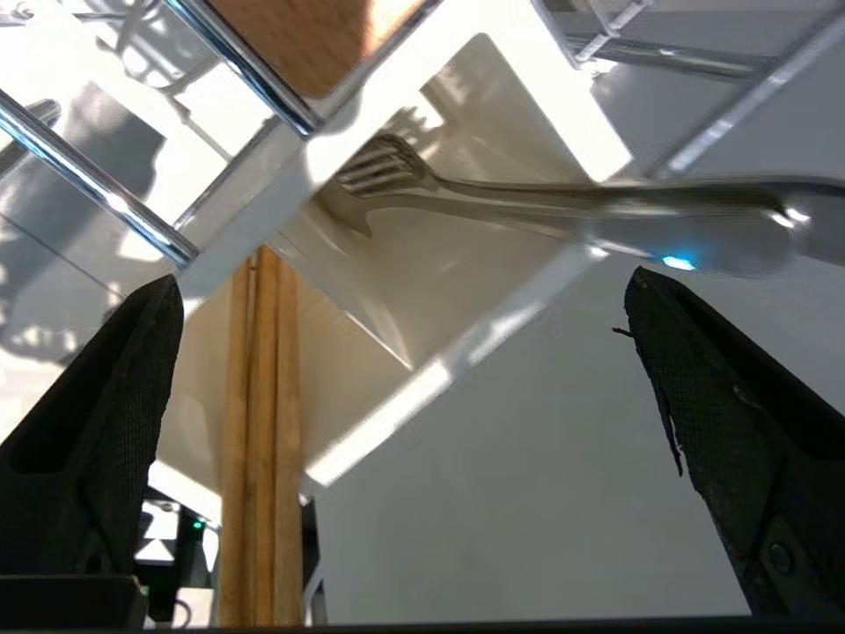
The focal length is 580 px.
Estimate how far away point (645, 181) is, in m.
0.144
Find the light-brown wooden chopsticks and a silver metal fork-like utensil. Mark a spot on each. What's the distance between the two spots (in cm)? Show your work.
Light-brown wooden chopsticks: at (260, 440), depth ~ 18.3 cm
Silver metal fork-like utensil: at (593, 207), depth ~ 15.3 cm
Difference across the image ~ 11.7 cm
Depth difference = 18.3 - 15.3 = 3.0 cm
Straight-line distance = sqrt(difference across the image**2 + depth difference**2) = sqrt(11.7**2 + 3.0**2) = 12.1 cm
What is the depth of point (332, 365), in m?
0.194
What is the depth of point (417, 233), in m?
0.216
